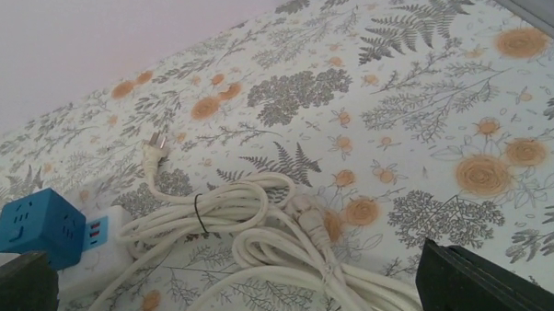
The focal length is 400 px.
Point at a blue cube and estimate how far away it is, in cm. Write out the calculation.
Location: (44, 226)
Edge pixels: (0, 214), (84, 238)
Apparent span = √((84 - 0)² + (238 - 214)²) = 87 px
Actual span ≈ 8.5 cm
Depth = focal length × actual span / apparent span = 400 × 8.5 / 87 = 39.1 cm
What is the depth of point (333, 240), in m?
0.347
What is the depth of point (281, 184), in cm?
36.9
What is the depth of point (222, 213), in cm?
37.9
